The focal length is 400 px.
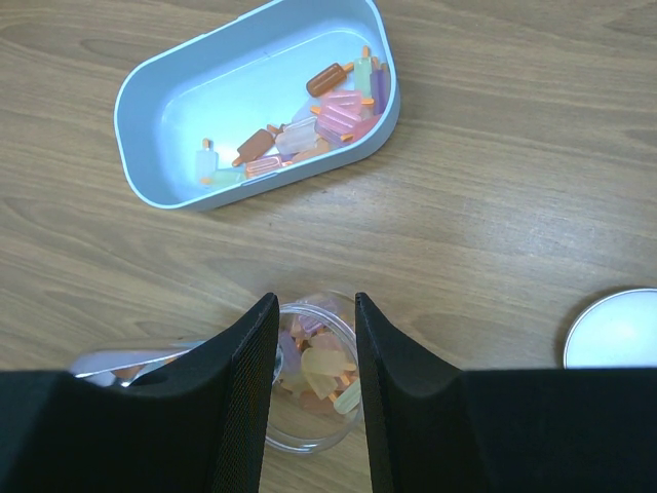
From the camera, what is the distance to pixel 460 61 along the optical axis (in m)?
0.254

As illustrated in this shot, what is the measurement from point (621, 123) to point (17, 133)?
0.467 meters

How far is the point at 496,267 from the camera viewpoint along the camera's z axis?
0.822 ft

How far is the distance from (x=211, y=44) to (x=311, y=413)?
0.856 feet

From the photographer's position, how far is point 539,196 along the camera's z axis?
0.243 meters

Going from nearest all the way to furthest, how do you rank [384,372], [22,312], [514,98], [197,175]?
[384,372] < [514,98] < [197,175] < [22,312]

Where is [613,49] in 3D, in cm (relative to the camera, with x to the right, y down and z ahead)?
(16.3, -11.5, 23.1)

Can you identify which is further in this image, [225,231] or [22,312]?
[22,312]

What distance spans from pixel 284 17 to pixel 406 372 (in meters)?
0.250

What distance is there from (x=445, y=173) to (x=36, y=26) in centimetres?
37.2

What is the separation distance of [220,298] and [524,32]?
0.886ft

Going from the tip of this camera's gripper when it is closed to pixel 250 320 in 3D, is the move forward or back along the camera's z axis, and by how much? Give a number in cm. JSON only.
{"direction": "back", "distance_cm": 3.4}

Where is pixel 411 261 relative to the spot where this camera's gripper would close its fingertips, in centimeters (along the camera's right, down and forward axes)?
(5.8, -1.1, 11.6)

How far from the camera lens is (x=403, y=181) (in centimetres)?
26.5

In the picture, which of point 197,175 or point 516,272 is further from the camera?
point 197,175

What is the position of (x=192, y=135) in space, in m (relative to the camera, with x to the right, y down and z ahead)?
(-0.104, -0.085, 0.302)

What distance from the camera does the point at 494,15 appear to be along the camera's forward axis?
0.247 m

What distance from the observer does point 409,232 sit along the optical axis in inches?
10.43

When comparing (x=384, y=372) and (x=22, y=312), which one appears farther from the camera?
(x=22, y=312)

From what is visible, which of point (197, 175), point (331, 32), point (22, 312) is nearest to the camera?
point (331, 32)

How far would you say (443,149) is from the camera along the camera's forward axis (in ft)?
0.845

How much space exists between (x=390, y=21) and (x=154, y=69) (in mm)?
162

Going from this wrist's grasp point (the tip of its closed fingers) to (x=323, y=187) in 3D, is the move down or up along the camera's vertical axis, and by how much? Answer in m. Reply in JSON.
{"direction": "up", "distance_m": 0.062}

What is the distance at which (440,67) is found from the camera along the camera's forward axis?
0.843 feet

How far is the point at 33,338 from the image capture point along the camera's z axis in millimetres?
357

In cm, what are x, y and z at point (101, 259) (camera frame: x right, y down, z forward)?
(-19.2, 0.9, 33.4)

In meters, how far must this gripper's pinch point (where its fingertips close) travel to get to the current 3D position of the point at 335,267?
0.130
